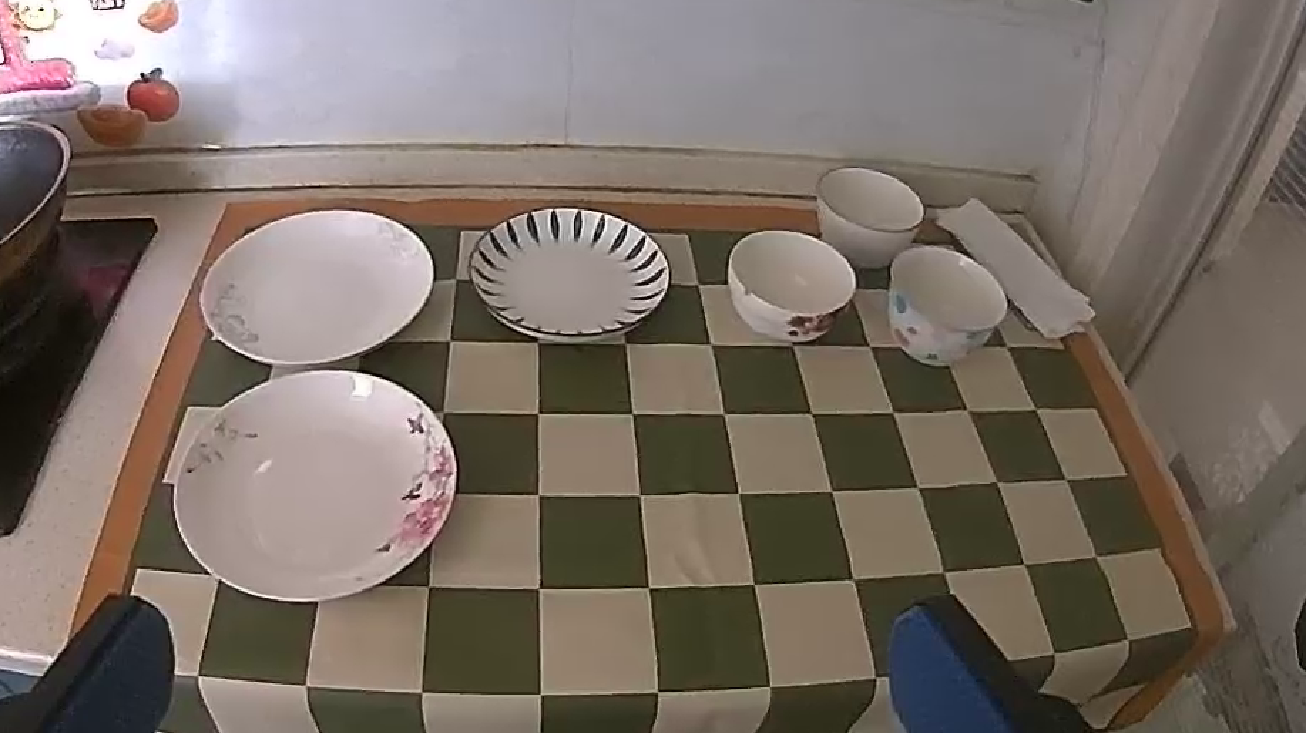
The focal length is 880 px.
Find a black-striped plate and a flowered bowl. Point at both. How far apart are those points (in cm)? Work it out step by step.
Black-striped plate: pixel (568, 272), depth ≈ 81.2 cm
Flowered bowl: pixel (789, 283), depth ≈ 79.6 cm
Gap across the image ≈ 20.7 cm
Depth gap = 81.2 - 79.6 = 1.6 cm
Total distance = √(gap across the image² + depth gap²) = √(20.7² + 1.6²) = 20.8 cm
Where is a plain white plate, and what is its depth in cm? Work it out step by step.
Position in the image: (316, 286)
Edges: (213, 336), (420, 239)
Size in the image = √((420 - 213)² + (336 - 239)²) = 229 px
Physical size ≈ 21.0 cm
Depth = focal length · physical size / size in the image = 880 · 21.0 / 229 = 80.7 cm
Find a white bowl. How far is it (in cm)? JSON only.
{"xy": [868, 215], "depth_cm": 86.2}
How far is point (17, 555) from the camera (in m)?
0.56
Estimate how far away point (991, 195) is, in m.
0.95
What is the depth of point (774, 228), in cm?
87.5
